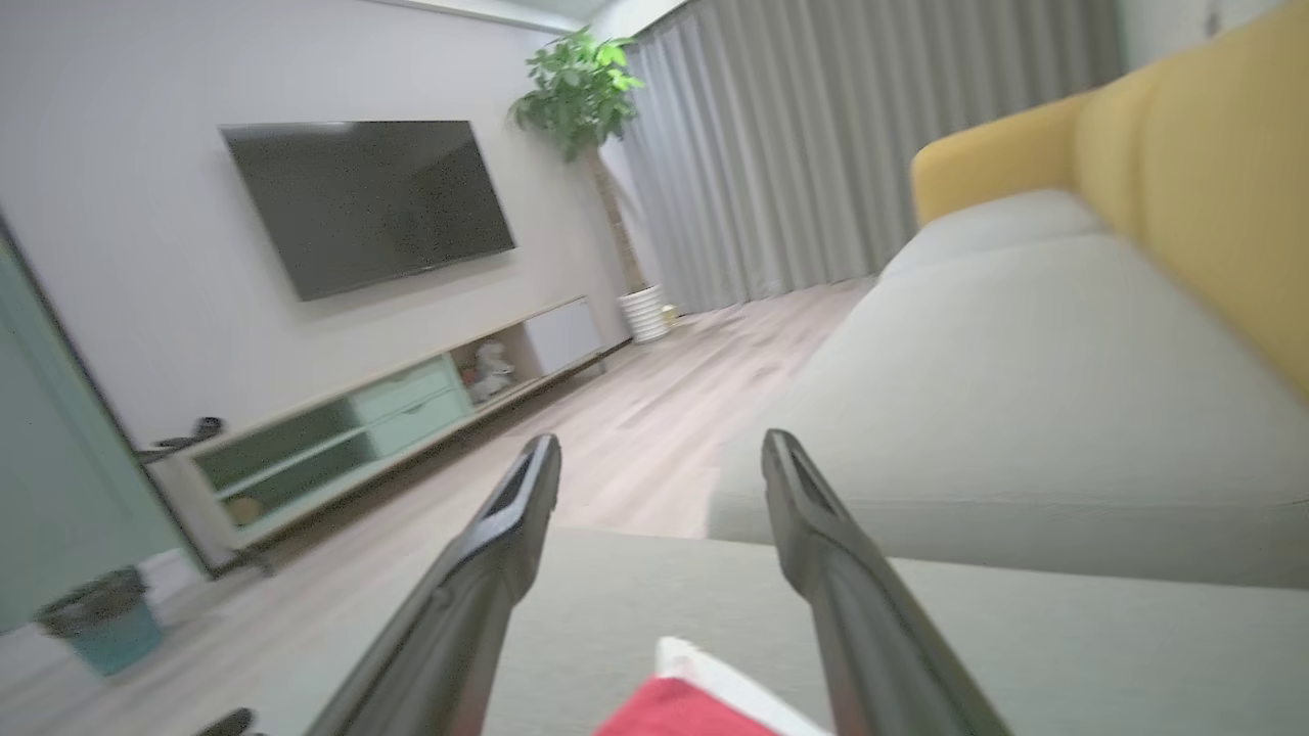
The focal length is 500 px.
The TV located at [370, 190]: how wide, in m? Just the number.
0.75

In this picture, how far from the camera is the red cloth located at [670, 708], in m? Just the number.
0.20

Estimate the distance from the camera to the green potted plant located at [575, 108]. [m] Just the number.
3.22

